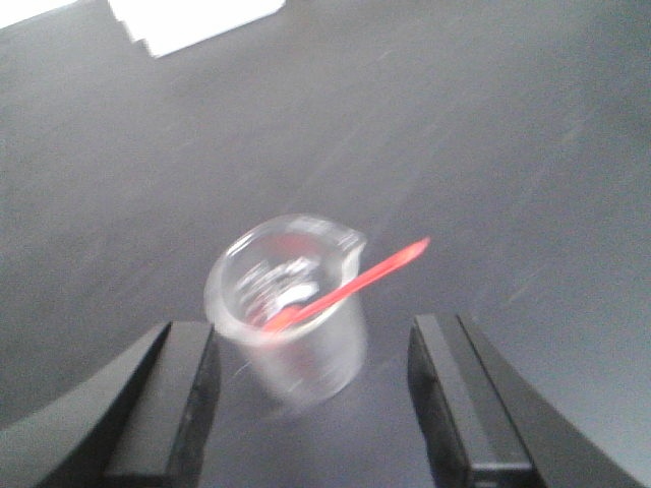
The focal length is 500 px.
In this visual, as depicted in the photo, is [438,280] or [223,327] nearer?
[223,327]

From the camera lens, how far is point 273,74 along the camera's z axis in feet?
1.387

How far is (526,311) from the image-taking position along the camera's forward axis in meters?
0.246

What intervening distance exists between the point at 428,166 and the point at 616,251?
0.375ft

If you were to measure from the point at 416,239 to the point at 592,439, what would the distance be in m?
0.125

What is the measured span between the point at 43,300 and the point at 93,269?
33 millimetres

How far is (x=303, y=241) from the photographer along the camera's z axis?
0.216 m

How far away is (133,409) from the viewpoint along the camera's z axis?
0.081m

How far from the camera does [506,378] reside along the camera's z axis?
0.088 meters

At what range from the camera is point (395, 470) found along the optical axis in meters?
0.211

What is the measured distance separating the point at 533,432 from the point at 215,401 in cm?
6.3

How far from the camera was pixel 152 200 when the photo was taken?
350 mm

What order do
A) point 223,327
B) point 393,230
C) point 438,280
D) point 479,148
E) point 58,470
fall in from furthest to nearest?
point 479,148, point 393,230, point 438,280, point 223,327, point 58,470

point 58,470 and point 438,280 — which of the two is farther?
point 438,280

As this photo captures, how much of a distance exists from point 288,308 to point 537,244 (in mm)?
137

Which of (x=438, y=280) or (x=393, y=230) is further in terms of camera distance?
(x=393, y=230)

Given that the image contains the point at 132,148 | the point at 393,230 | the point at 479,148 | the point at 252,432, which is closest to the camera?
the point at 252,432

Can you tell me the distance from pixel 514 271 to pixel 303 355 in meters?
0.127

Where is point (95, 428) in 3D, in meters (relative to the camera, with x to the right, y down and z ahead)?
(-0.031, 0.029, 0.071)

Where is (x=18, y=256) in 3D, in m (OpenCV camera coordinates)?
(-0.198, 0.024, 0.339)

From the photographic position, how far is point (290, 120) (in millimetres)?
379

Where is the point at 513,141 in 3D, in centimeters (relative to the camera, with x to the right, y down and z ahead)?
(12.6, -5.0, 32.0)

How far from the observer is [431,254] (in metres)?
0.277
